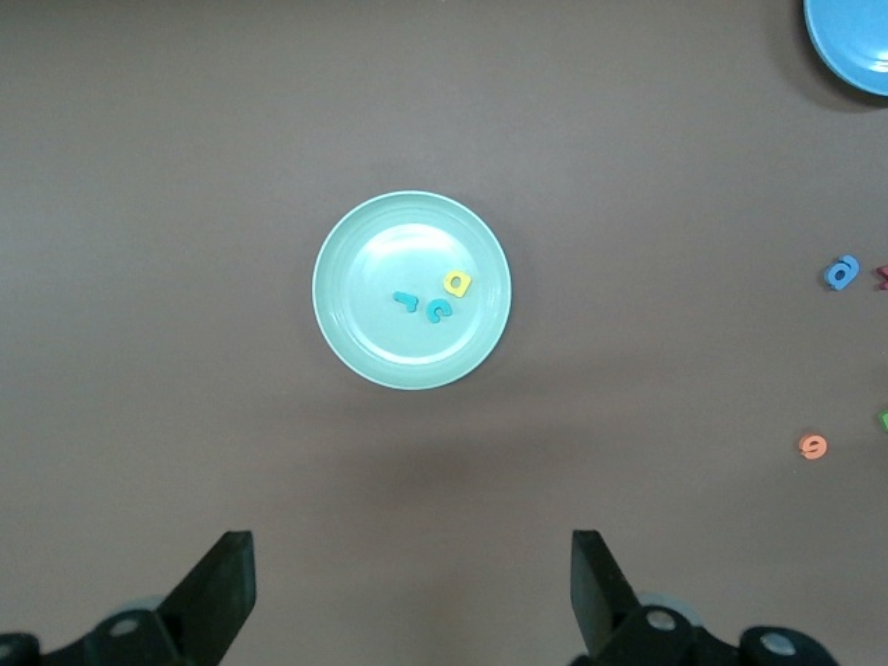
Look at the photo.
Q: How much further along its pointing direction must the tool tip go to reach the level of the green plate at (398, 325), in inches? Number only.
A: 16
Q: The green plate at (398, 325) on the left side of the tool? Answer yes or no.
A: Yes.
